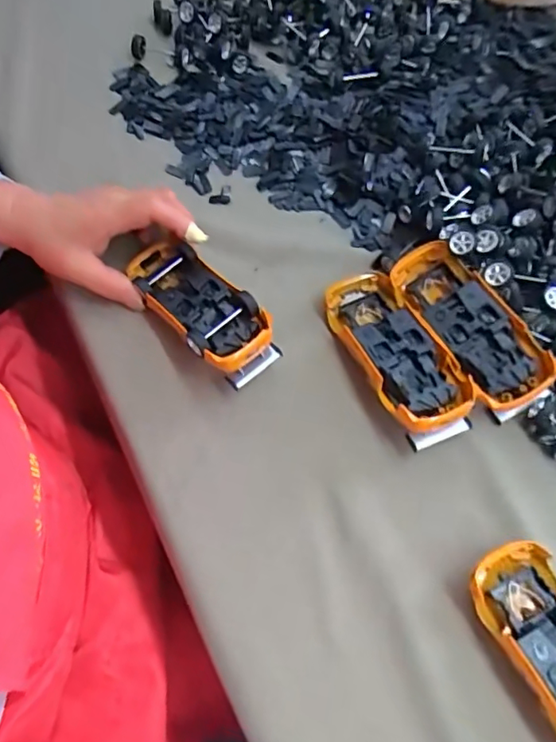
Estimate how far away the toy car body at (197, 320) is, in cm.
39.2
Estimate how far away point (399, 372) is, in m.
0.36
